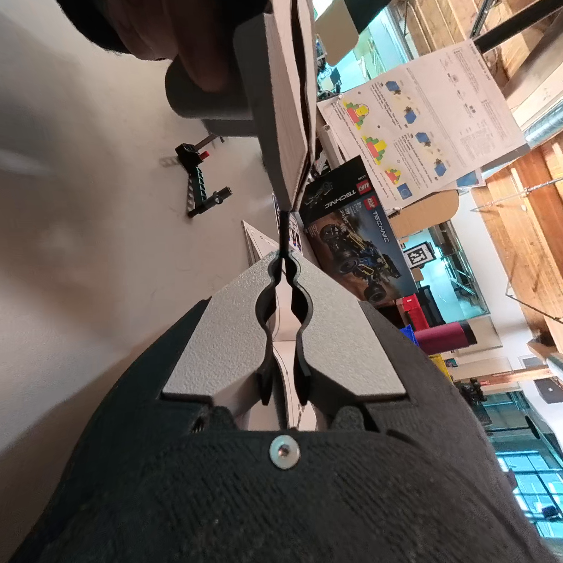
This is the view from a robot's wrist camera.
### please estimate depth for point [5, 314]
approx. 0.097 m

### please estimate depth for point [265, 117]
approx. 0.094 m

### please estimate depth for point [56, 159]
approx. 0.133 m

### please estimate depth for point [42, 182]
approx. 0.124 m

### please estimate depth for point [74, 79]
approx. 0.159 m

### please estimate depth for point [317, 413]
approx. 0.255 m

